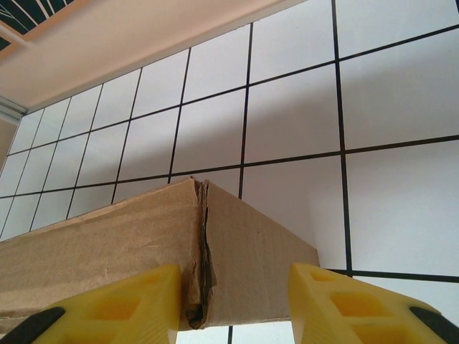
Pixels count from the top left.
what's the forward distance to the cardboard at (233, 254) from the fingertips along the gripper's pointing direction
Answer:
About 0.7 in.
